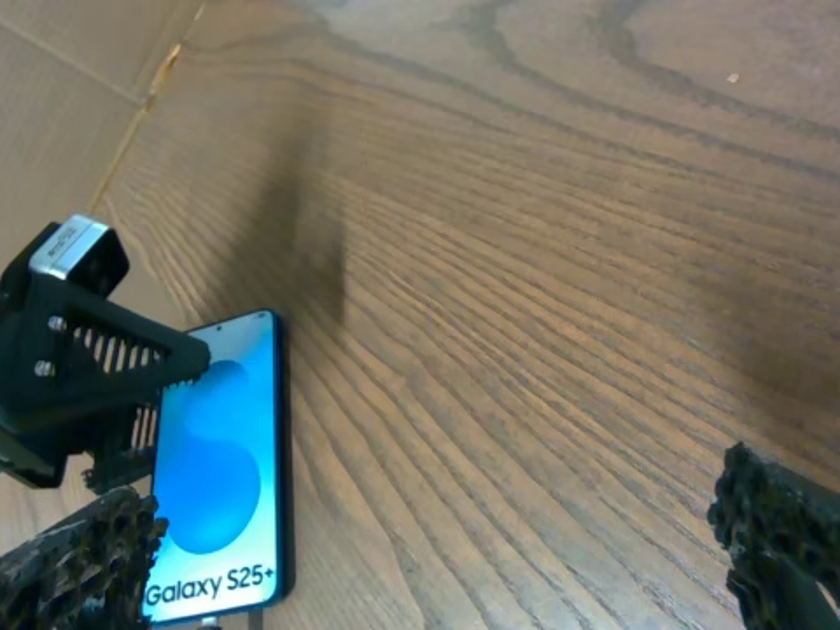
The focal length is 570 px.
How far must the arm move sideways so the gripper is aligned with the phone located at (219, 574)? Reply in plain English.
Answer: For the phone located at (219, 574): 0.09 meters to the left.
Estimate the vertical offset, in the gripper frame, from the end-effector axis to the phone located at (219, 574). Reply in plain English.
Answer: The phone located at (219, 574) is 0.16 meters down.
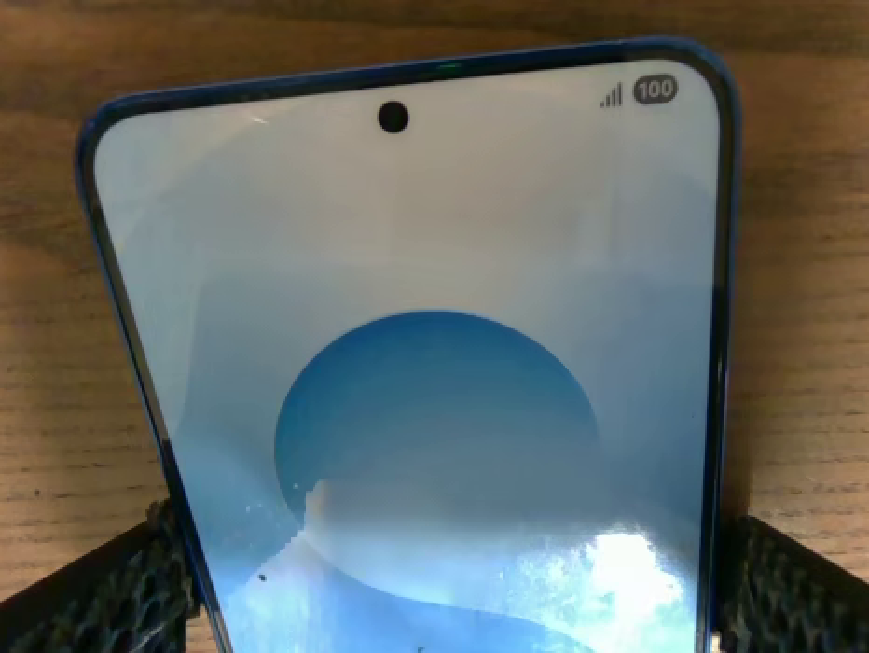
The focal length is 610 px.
Estimate the vertical offset, in the gripper frame, from the end-effector axis to the phone located at (414, 241). Reply in plain English.
Answer: The phone located at (414, 241) is 0.05 meters up.
